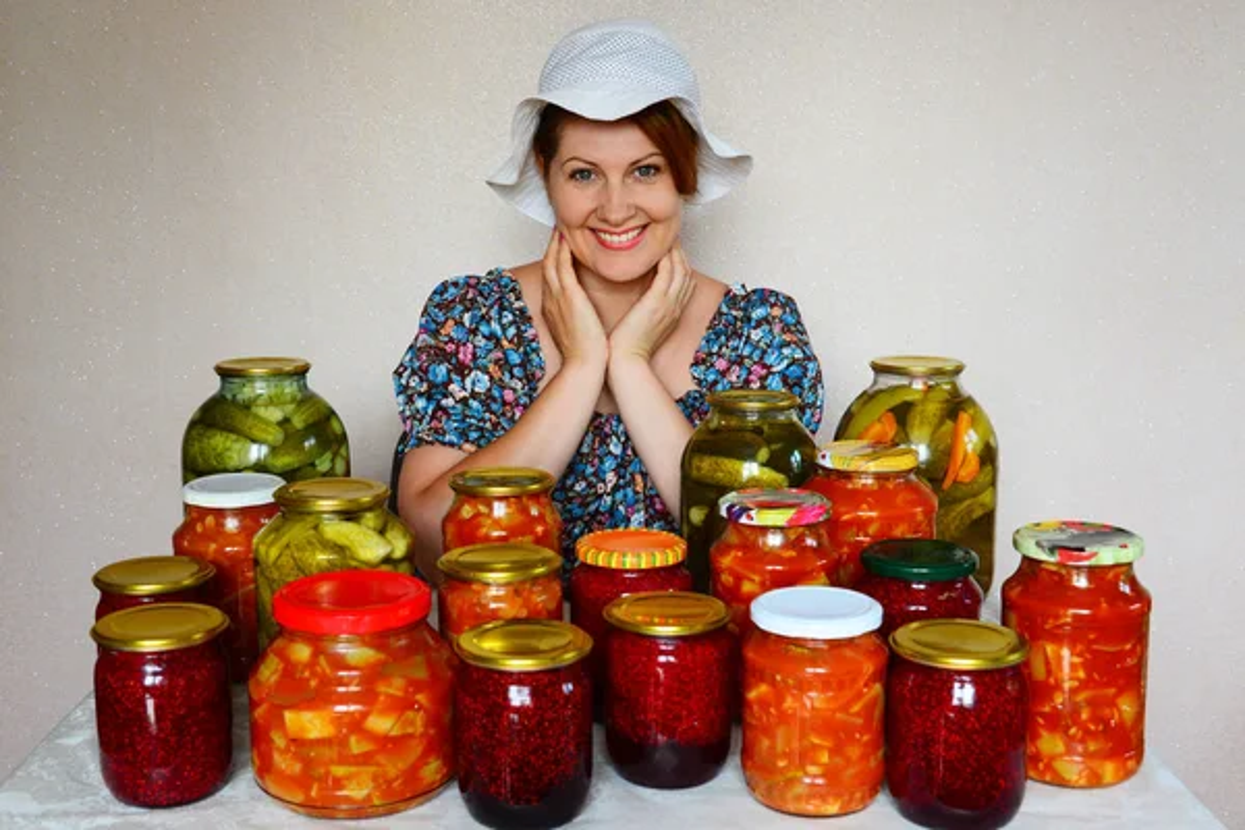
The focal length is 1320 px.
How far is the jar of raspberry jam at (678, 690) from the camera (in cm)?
93.6
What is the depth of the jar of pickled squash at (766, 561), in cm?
101.8
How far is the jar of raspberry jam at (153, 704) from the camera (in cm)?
91.8
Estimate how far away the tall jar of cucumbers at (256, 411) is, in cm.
126.5
